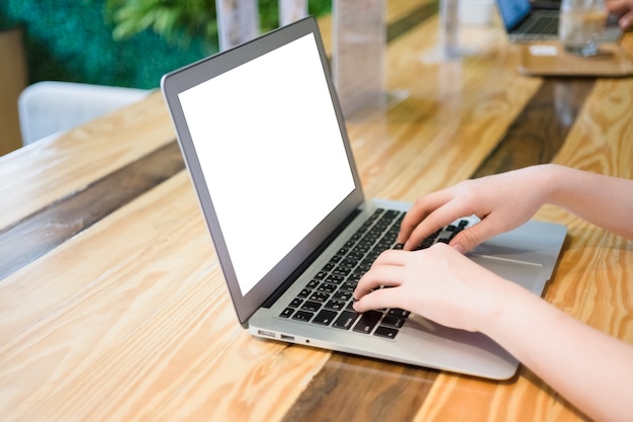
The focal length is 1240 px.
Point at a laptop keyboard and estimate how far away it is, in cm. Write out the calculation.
Position in the image: (348, 273)
Edges: (305, 322), (465, 221)
Apparent size = √((465 − 305)² + (322 − 221)²) = 189 px
Physical size ≈ 14.9 cm
Distance = focal length × physical size / apparent size = 1240 × 14.9 / 189 = 97.8 cm
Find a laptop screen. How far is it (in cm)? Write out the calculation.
Position in the image: (269, 153)
Edges: (245, 294), (273, 50)
Apparent size = √((273 − 245)² + (294 − 50)²) = 246 px
Physical size ≈ 19.7 cm
Distance = focal length × physical size / apparent size = 1240 × 19.7 / 246 = 99.3 cm
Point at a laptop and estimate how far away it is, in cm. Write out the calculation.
Position in the image: (315, 208)
Edges: (182, 69), (498, 378)
Apparent size = √((498 − 182)² + (378 − 69)²) = 442 px
Physical size ≈ 34.9 cm
Distance = focal length × physical size / apparent size = 1240 × 34.9 / 442 = 97.9 cm
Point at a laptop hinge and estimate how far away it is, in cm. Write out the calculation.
Position in the image: (308, 261)
Edges: (264, 307), (359, 209)
Apparent size = √((359 − 264)² + (307 − 209)²) = 136 px
Physical size ≈ 10.6 cm
Distance = focal length × physical size / apparent size = 1240 × 10.6 / 136 = 96.6 cm
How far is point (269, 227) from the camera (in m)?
0.97
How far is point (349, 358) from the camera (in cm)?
90.7
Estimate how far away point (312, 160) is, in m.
1.06
